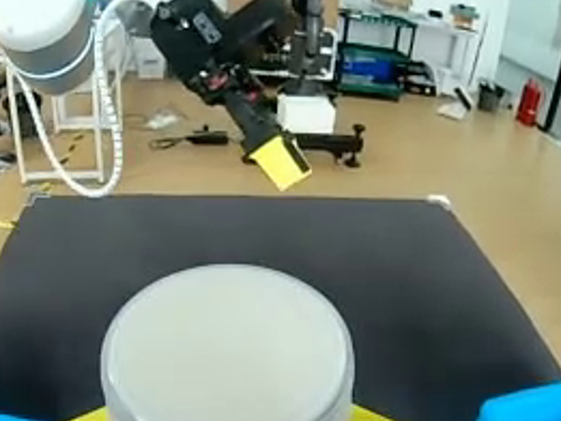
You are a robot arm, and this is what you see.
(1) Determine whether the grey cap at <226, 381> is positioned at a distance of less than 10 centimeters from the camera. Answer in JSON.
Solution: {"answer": true}
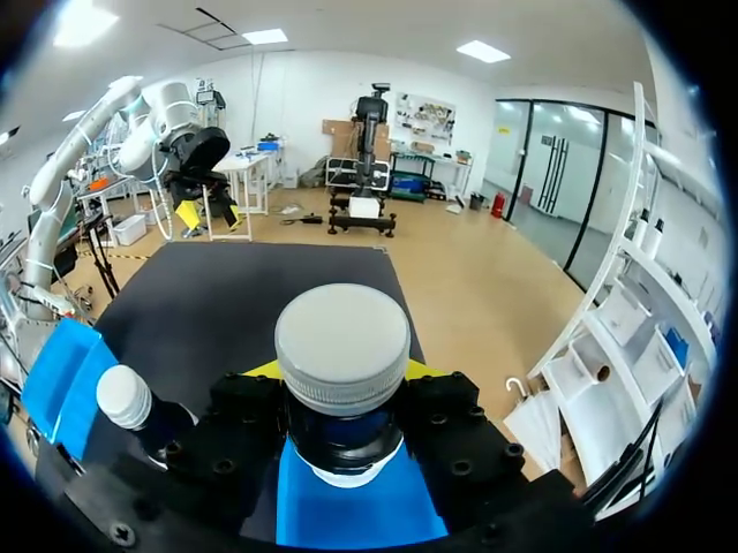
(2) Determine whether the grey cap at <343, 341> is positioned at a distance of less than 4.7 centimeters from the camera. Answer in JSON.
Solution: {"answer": false}
